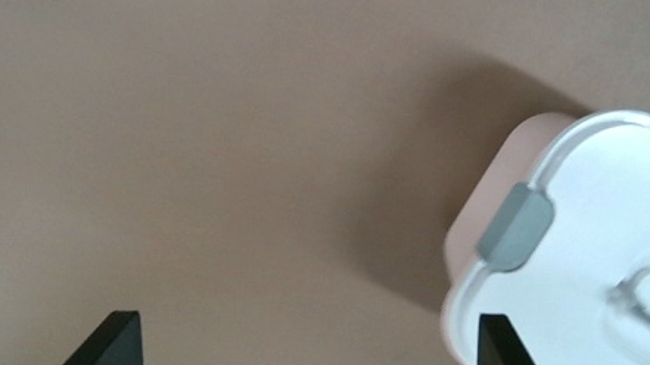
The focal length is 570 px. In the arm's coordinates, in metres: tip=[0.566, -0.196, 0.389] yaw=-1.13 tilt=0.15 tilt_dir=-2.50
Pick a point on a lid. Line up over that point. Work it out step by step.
Lid: at (646, 265)
Spot straight below the gripper: (321, 100)
Offset right in the image ≈ 0.242 m
Offset up in the image ≈ -0.105 m
Image right, in the arm's axes = (cos(yaw), sin(yaw)) = (cos(-1.13), sin(-1.13)) = (0.427, -0.904)
Image up, in the arm's axes = (-sin(yaw), cos(yaw)) = (0.904, 0.427)
Move = offset right × image right + offset up × image up = 0.242 × (0.427, -0.904) + (-0.105) × (0.904, 0.427) = (0.008, -0.264) m
New position = tip + move = (0.566, -0.196) + (0.008, -0.264) = (0.574, -0.460) m
Length of the move = √(0.008² + (-0.264)²) = 0.264 m
Lined up before moving (within 0.02 m)? 0.264 ≥ 0.02, so no
